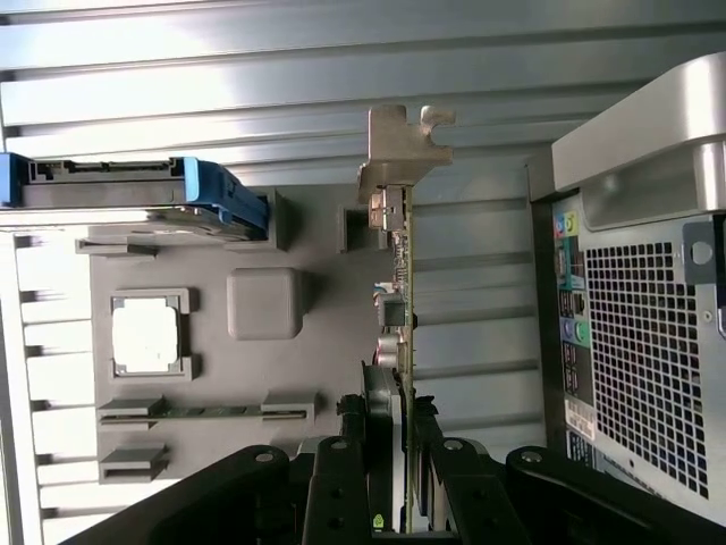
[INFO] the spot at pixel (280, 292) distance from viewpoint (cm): 17.9
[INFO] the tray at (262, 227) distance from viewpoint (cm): 27.1
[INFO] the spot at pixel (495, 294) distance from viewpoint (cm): 32.6
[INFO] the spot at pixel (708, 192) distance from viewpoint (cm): 16.9
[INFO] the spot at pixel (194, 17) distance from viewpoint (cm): 32.2
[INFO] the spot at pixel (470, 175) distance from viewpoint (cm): 32.4
